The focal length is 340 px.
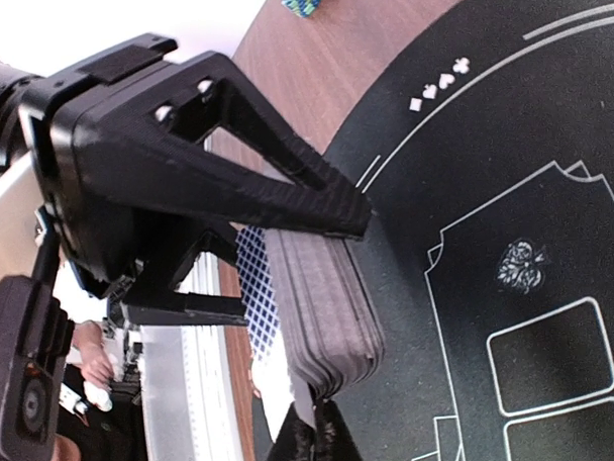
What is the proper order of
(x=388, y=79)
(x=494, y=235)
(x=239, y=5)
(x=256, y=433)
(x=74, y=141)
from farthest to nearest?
(x=239, y=5) → (x=256, y=433) → (x=388, y=79) → (x=494, y=235) → (x=74, y=141)

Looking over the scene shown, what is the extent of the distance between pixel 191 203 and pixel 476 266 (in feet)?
0.36

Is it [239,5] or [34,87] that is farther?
[239,5]

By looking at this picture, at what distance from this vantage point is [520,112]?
0.12 m

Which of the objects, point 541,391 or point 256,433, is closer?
point 541,391

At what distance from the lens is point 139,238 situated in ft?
0.42

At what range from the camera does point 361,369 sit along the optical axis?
7.7 centimetres

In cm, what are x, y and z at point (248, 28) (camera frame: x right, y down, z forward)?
(-8.6, -29.9, 44.4)

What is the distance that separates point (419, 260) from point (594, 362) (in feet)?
0.29

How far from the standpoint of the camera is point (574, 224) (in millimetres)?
94

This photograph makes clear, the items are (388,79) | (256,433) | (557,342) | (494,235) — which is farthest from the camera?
(256,433)

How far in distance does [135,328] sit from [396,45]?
88.2cm

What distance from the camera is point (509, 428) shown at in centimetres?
9.8

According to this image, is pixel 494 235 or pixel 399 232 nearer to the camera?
pixel 494 235

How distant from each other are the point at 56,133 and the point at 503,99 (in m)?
0.16

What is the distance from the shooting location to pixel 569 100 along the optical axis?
9.7 cm

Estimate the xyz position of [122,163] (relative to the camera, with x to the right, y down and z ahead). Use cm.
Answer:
(-4.4, -1.6, 7.3)

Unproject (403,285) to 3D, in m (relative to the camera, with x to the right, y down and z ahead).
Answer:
(0.045, 0.026, 0.156)

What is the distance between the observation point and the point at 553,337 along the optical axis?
0.09 metres

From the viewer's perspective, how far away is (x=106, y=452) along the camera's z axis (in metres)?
0.76

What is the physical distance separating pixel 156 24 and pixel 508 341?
0.60 metres

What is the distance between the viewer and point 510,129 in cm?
11.9

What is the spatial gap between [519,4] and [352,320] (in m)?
0.16
